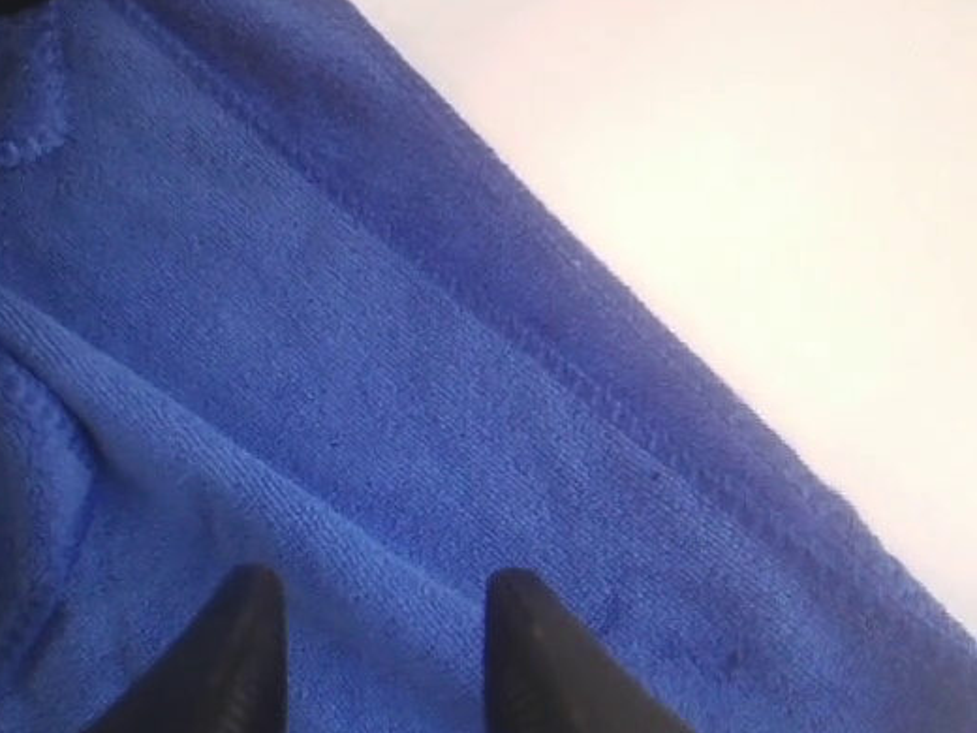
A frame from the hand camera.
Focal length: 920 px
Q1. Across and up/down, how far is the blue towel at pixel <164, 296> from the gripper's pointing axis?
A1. Go 4.7 cm to the left and 2.3 cm up.

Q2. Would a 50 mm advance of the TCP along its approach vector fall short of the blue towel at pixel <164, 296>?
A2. Yes

